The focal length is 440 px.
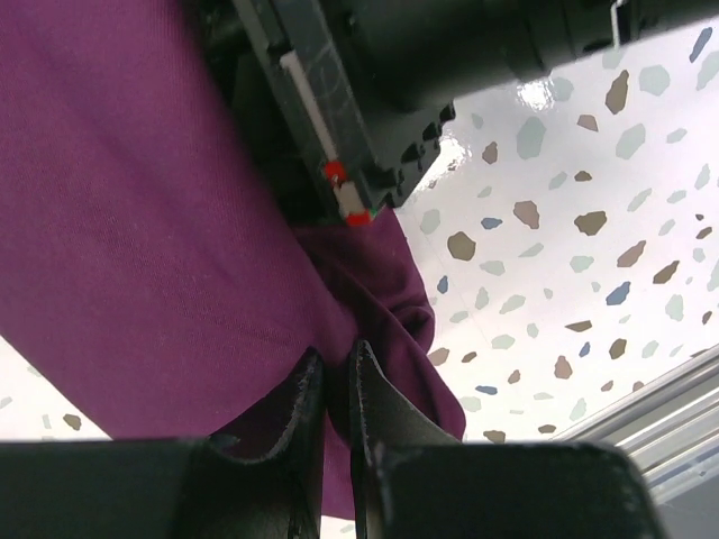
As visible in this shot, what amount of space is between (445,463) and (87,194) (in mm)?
172

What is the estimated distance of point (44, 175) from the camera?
15.7 centimetres

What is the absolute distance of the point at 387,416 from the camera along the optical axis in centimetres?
8.4

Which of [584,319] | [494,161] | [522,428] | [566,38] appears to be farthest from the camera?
[522,428]

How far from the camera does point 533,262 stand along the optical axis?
0.256 m

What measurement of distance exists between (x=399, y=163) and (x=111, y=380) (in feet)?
0.545

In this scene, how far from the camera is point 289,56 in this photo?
0.352 feet

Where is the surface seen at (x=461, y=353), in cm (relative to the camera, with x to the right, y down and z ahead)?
(5.9, 5.0, 27.4)

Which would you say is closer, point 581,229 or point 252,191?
point 252,191

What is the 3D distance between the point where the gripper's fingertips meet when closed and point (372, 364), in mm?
31

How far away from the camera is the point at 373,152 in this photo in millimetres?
111

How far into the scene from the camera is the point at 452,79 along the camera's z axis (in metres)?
0.109

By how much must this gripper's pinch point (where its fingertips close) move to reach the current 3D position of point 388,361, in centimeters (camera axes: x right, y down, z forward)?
(1.6, 0.8, 1.3)

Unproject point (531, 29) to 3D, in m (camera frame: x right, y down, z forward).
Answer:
(0.036, -0.053, 0.094)

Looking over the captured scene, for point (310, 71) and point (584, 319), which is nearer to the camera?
point (310, 71)

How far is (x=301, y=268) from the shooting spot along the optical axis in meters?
0.145

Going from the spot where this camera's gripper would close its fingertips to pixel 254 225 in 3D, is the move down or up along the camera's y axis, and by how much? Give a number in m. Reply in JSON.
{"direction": "up", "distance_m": 0.040}

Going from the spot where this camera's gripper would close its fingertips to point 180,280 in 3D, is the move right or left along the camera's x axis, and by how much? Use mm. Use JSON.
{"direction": "left", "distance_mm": 62}

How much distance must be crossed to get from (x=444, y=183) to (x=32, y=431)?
27.4 cm

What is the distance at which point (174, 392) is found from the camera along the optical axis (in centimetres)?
19.0

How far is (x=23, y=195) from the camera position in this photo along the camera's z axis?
0.162m

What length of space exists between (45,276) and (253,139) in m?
0.109

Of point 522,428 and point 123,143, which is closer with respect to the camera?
point 123,143

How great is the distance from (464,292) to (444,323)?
0.023 meters

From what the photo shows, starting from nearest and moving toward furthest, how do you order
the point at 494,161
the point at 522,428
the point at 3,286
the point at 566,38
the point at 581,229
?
the point at 566,38 < the point at 3,286 < the point at 494,161 < the point at 581,229 < the point at 522,428

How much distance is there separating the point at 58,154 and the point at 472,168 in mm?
181

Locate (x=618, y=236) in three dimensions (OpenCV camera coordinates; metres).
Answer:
(0.149, -0.022, 0.257)
